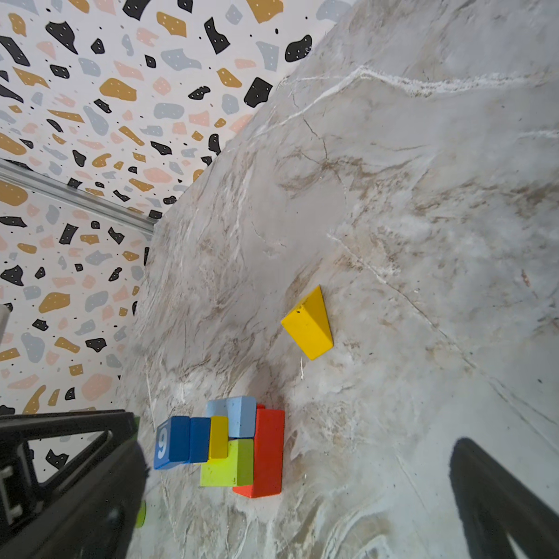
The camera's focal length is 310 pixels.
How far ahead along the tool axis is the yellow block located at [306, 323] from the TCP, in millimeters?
151 millimeters ahead.

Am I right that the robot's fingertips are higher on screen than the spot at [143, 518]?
Yes.

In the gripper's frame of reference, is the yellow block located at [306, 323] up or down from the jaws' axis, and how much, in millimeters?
It's 59 millimeters down.

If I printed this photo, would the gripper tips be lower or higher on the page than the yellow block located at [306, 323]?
In the photo, the gripper tips appear lower than the yellow block located at [306, 323].

